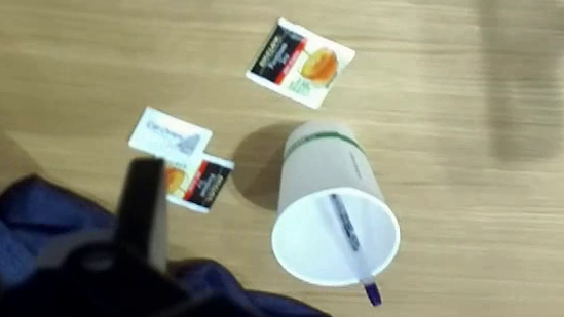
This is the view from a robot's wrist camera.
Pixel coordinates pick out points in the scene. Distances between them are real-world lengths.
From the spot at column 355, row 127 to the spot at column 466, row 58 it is 0.099m.
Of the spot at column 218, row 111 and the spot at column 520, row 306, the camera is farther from the spot at column 520, row 306.
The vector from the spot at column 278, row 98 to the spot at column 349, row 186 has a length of 0.111m.
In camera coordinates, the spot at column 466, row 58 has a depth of 0.573m.
